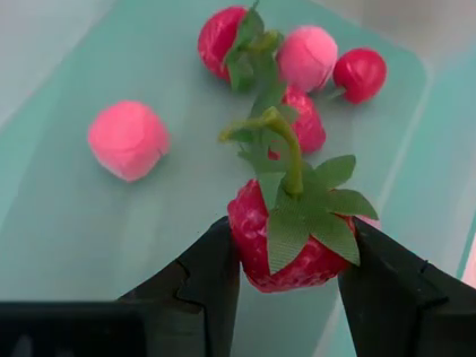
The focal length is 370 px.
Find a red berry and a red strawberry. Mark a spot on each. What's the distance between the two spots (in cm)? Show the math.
Red berry: at (360, 69), depth ~ 17.4 cm
Red strawberry: at (219, 31), depth ~ 16.5 cm
Offset across the image ~ 6.8 cm
Depth offset = 17.4 - 16.5 = 0.9 cm
Distance = sqrt(offset across the image**2 + depth offset**2) = sqrt(6.8**2 + 0.9**2) = 6.9 cm
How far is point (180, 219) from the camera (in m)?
0.16
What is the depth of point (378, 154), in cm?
18.4
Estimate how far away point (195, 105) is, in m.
0.18
